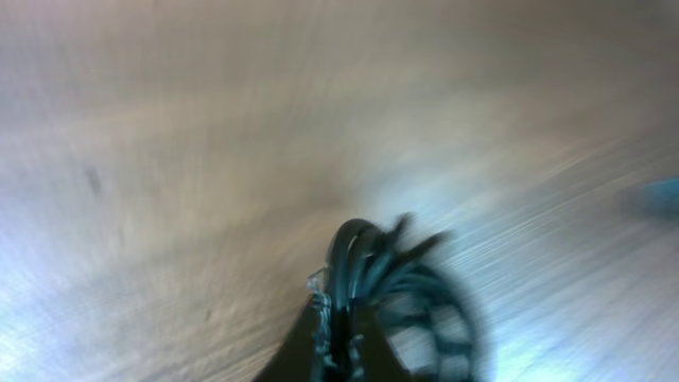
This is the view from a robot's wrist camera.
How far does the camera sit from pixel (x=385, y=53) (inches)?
12.4 inches
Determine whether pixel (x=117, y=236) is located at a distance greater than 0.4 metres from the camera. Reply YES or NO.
NO
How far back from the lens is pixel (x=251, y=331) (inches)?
8.3 inches
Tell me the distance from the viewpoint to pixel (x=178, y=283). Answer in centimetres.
20.2 centimetres
